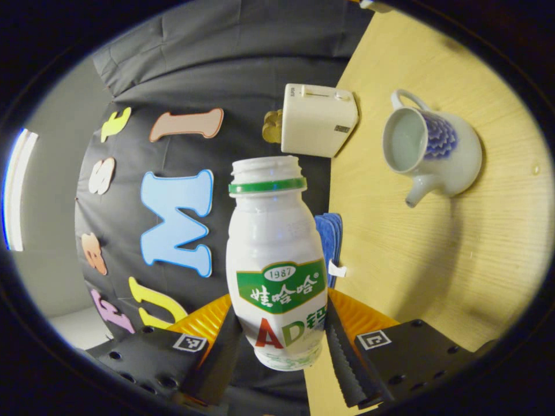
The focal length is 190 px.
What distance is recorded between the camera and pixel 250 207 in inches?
3.31

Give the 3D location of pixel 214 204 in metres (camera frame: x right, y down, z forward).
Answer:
(-0.194, -0.014, 0.542)

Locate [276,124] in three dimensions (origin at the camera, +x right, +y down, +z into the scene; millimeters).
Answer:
(-4, -235, 416)

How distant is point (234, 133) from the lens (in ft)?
1.803

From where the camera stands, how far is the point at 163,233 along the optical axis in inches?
21.21

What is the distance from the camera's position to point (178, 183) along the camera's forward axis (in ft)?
1.789

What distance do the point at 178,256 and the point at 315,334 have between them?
57.2cm

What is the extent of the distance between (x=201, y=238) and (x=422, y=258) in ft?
1.836

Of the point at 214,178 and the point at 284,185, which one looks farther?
the point at 214,178

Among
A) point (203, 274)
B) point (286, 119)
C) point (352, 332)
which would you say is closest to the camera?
point (352, 332)

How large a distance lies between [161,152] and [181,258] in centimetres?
44.5

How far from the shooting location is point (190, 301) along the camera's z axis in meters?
0.532

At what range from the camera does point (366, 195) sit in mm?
333

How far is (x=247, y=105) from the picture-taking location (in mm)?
549

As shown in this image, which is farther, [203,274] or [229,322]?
[203,274]

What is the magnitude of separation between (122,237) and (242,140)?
64.0 centimetres

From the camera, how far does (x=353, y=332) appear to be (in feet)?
0.229

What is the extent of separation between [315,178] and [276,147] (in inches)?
6.37

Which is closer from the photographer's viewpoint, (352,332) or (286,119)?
(352,332)

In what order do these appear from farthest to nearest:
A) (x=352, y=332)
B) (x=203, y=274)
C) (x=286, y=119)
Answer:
(x=203, y=274) > (x=286, y=119) > (x=352, y=332)

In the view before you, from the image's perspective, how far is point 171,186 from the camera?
1.792 feet

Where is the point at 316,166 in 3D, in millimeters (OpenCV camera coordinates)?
(120, -145, 549)

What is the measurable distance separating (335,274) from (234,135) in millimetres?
544
